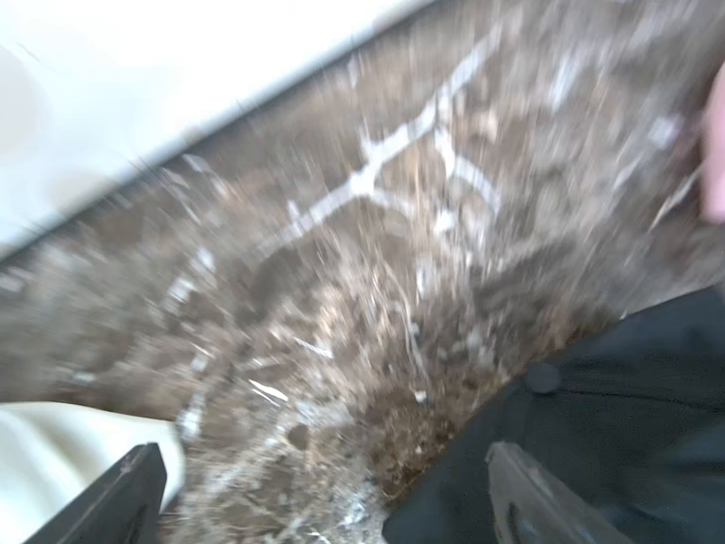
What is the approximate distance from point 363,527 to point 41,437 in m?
0.204

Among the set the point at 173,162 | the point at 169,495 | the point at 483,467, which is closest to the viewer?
the point at 483,467

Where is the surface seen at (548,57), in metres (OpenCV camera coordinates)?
(0.144, -0.159, 0.283)

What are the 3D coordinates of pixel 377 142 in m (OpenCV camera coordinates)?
(0.010, -0.097, 0.271)

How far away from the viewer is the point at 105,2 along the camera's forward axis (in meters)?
0.194

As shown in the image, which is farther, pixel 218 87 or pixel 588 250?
pixel 218 87

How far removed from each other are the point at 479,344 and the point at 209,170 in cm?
24.4

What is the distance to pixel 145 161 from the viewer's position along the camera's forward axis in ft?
0.958

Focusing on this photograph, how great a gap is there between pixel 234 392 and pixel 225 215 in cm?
12.8

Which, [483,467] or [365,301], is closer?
[483,467]

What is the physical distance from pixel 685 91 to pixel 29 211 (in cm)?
53.7

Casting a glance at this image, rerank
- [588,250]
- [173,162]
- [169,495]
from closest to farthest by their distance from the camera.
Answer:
[169,495] < [588,250] < [173,162]

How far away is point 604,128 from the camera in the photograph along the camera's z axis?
0.269 meters

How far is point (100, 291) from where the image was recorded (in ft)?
0.815

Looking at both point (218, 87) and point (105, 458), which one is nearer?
point (105, 458)

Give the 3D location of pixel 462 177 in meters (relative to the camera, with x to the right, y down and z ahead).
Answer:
(0.073, -0.066, 0.263)

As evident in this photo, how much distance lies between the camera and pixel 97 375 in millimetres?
234

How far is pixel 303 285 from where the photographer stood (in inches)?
9.75

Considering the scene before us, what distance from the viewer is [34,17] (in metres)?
0.179

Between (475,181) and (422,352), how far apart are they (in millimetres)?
125

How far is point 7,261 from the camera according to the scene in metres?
0.258

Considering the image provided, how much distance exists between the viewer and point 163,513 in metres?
0.216

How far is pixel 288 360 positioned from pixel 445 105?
0.727 ft
